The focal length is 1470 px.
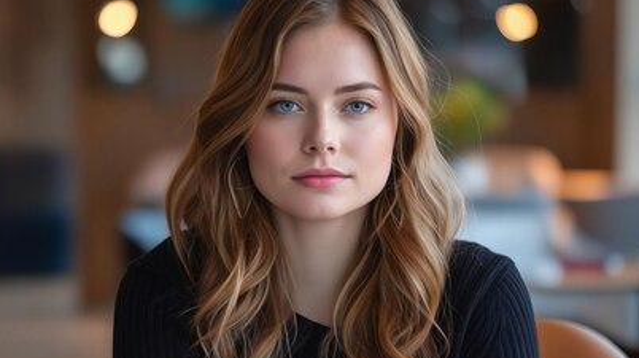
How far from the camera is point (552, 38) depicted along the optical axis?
9.88 m

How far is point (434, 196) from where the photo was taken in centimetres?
218

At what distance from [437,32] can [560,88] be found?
90 cm

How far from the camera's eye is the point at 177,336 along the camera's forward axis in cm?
204

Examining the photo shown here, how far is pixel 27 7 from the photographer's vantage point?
11117 mm

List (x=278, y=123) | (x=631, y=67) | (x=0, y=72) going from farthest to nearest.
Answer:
(x=0, y=72) > (x=631, y=67) > (x=278, y=123)

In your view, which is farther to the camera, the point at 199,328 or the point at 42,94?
the point at 42,94

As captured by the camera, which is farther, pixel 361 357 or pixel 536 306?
pixel 536 306

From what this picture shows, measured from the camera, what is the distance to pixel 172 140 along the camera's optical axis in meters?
9.78

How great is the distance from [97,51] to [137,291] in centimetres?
785

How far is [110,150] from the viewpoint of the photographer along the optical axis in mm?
9797

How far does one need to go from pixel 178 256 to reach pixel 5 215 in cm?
958

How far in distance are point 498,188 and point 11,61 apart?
434cm

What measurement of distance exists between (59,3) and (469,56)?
320 cm

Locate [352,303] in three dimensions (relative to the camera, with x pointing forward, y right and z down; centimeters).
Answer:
(209, 5, 18)

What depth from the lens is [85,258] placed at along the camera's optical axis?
9817 millimetres

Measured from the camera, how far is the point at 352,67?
78.6 inches

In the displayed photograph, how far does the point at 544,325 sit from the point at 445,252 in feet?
1.61

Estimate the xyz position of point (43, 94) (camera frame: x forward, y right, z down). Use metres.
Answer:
(11.38, -2.14, -0.66)

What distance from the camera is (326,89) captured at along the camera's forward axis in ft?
6.49

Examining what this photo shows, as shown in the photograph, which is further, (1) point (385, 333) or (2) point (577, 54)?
(2) point (577, 54)

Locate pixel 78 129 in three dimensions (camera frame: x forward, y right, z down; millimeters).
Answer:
(9775, -1605, -329)

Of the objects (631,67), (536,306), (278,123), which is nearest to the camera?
(278,123)
